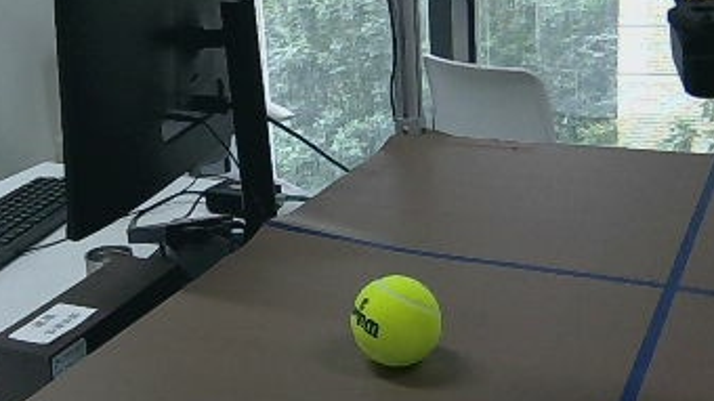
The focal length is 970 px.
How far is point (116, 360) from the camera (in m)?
0.788
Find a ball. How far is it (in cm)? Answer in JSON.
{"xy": [395, 315], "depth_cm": 72.3}
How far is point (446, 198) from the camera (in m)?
1.087
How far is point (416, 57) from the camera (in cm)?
133.0
